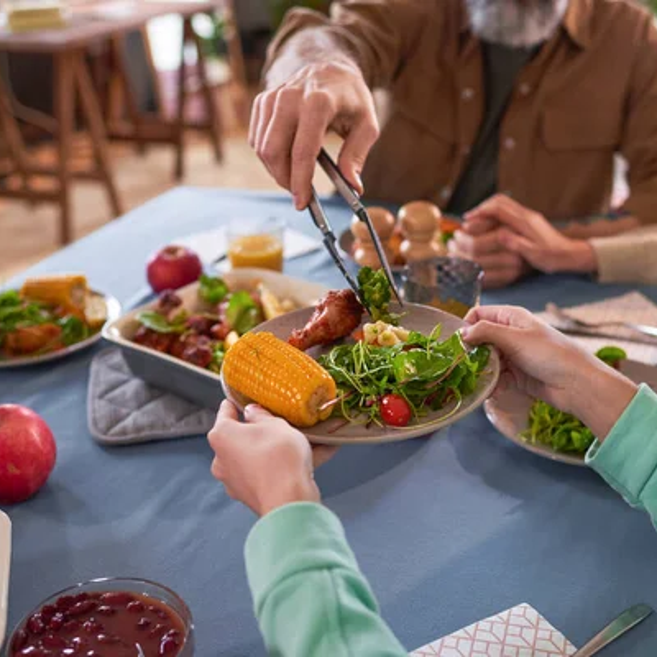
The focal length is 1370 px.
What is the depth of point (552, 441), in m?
1.371
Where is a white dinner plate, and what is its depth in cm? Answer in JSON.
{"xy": [388, 432], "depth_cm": 119.4}
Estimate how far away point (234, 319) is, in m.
1.525
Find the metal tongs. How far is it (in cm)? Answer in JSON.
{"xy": [358, 214], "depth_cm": 137.1}
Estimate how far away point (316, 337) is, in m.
1.331
